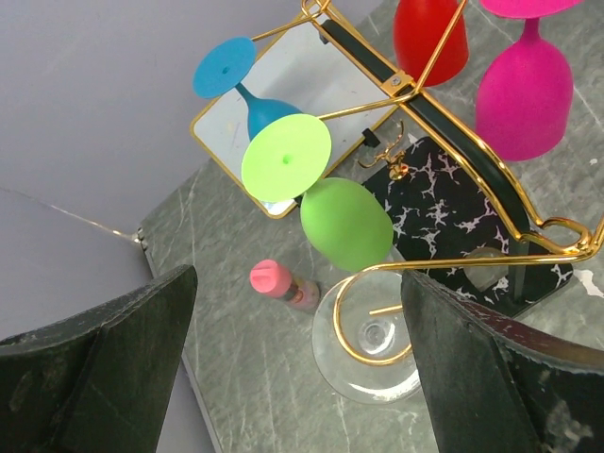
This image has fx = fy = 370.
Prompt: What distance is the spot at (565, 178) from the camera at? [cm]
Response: 45.1 cm.

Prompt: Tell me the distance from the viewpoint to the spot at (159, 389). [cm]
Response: 11.5 cm.

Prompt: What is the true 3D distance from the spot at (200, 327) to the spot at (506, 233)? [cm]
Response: 47.7 cm.

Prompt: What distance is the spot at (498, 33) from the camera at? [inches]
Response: 22.3 in.

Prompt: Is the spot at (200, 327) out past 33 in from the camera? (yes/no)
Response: No.

